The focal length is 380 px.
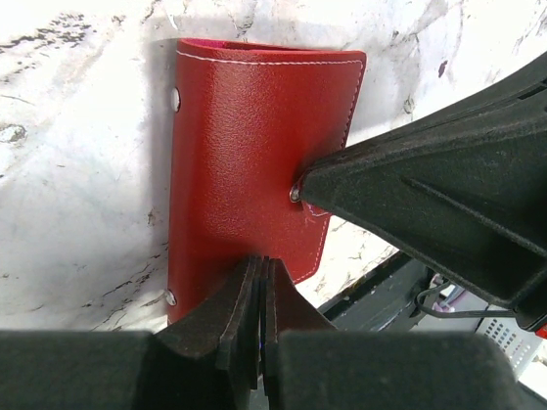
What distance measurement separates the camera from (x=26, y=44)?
3.40 inches

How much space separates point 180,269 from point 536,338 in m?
0.80

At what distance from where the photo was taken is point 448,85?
235mm

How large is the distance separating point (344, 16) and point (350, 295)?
0.20 metres

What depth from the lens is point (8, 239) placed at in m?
0.10

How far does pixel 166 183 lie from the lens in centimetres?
12.7

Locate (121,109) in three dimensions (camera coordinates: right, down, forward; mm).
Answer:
(-42, -26, 107)

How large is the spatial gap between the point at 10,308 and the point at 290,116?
0.331 feet

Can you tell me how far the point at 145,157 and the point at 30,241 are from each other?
3.9cm

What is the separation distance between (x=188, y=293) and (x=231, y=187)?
0.04m

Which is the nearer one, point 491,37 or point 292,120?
point 292,120

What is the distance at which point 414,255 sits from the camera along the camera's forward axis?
0.441 ft

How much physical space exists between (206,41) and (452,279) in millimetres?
110

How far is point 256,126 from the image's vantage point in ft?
0.39

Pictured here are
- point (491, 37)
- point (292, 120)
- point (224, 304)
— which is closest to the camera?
point (224, 304)

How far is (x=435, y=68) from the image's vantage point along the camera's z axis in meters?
0.21

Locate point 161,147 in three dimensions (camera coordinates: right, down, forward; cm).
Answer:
(-3.5, -1.8, 12.0)

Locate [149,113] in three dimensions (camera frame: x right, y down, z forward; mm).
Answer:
(-36, -27, 113)

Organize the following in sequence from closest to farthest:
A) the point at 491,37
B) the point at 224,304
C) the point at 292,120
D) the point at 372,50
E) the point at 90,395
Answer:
the point at 90,395 < the point at 224,304 < the point at 292,120 < the point at 372,50 < the point at 491,37

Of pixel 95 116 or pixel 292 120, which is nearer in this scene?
pixel 95 116

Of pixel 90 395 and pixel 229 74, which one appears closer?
pixel 90 395

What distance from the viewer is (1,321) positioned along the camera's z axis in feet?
0.36

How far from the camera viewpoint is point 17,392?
0.100ft
